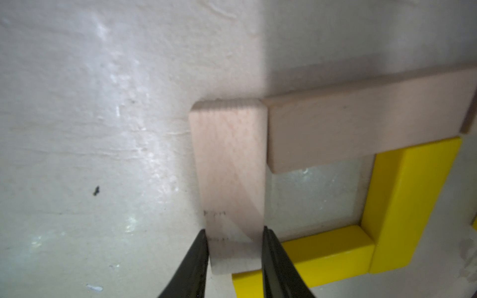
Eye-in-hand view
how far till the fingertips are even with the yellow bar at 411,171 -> 0.7 cm in the pointing direction.
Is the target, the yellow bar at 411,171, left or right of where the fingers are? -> Right!
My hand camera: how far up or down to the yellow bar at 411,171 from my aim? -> Estimate: 4.2 cm up.
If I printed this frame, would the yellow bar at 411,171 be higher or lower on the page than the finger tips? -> In the frame, the yellow bar at 411,171 appears higher than the finger tips.
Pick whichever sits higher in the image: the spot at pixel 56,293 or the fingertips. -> The fingertips are higher in the image.
